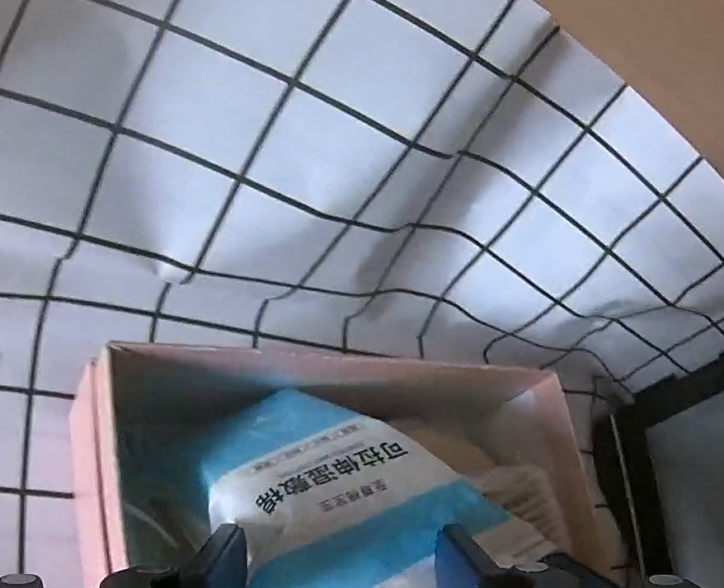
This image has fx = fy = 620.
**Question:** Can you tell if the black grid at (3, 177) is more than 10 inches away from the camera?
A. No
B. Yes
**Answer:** A

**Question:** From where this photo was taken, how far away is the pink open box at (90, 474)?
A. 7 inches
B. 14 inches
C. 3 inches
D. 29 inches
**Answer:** A

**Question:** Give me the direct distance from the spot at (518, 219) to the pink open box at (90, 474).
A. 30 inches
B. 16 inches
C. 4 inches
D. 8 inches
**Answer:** D

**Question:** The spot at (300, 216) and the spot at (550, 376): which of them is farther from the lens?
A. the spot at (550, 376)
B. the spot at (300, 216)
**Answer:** A

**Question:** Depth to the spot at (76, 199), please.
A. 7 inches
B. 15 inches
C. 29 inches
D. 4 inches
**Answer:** A

